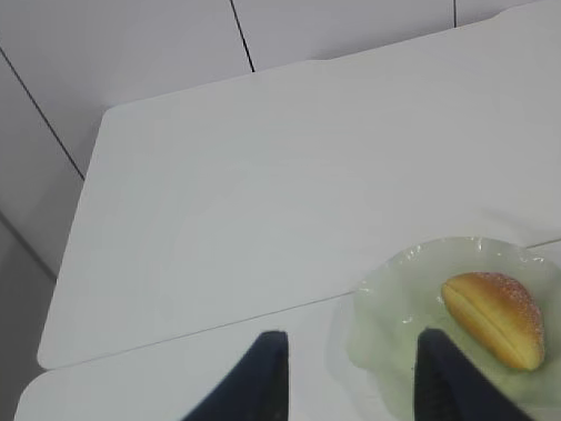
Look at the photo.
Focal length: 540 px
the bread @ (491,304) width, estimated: 6.3 cm.
